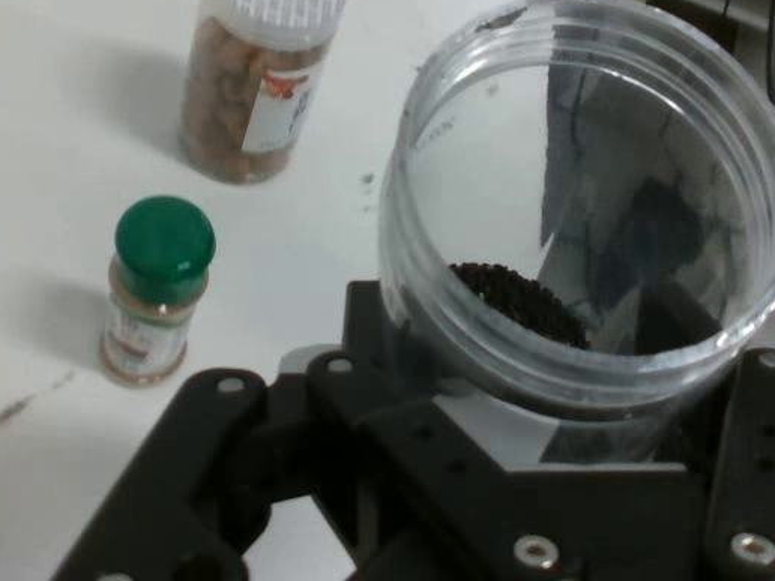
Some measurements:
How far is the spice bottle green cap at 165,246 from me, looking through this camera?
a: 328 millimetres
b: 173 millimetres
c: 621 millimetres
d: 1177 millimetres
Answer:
a
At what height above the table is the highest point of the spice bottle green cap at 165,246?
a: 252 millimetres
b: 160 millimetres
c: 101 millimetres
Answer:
c
